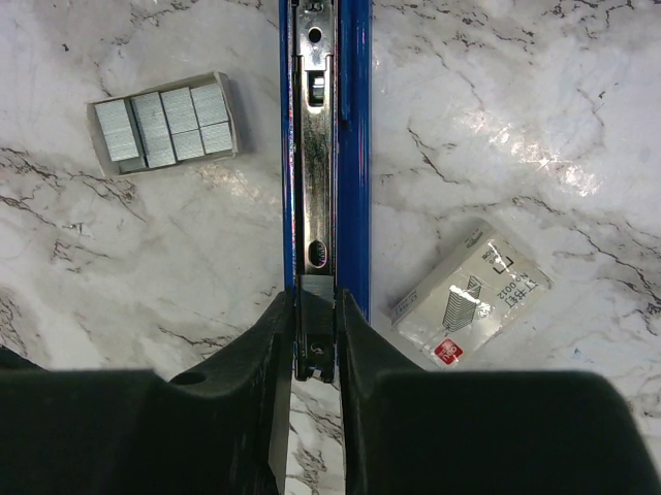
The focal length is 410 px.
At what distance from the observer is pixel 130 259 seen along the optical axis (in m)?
0.186

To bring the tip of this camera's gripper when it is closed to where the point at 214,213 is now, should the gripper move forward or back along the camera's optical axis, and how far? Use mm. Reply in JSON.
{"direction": "forward", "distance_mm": 25}

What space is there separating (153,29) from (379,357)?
0.152 metres

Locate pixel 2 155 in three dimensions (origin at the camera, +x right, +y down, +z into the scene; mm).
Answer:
(-149, -43, 180)

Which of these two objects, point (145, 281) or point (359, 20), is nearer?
point (359, 20)

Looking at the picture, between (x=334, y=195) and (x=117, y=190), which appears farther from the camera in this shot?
(x=117, y=190)

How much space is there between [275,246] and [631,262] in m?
0.142

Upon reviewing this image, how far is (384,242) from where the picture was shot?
0.167m

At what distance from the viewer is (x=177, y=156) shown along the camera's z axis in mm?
162

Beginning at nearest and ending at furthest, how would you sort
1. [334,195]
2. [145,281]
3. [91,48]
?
[334,195] < [91,48] < [145,281]

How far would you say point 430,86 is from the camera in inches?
5.85

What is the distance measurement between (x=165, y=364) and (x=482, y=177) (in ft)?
0.557

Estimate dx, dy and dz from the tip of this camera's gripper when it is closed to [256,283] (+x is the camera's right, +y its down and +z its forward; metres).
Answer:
(-0.028, -0.005, 0.031)

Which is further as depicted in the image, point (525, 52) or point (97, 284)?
point (97, 284)

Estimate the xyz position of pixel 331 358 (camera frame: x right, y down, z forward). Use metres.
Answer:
(-0.001, 0.039, 0.146)

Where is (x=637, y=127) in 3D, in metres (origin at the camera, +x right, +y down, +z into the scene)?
(0.109, -0.044, 0.143)

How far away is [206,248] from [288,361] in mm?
81

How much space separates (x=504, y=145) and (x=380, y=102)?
4.9cm

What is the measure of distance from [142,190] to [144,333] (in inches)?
2.78

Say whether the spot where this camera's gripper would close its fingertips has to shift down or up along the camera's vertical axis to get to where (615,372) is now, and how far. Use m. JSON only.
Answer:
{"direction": "down", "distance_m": 0.032}

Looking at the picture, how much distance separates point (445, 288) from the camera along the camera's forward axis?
0.152 m

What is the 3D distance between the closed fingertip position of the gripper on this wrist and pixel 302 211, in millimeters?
34

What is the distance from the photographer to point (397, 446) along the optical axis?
33mm

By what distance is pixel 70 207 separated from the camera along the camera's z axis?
0.183m

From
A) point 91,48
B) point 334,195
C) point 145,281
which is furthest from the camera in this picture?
point 145,281

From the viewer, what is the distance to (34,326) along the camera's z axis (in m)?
0.205

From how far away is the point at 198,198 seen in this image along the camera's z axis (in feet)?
0.568
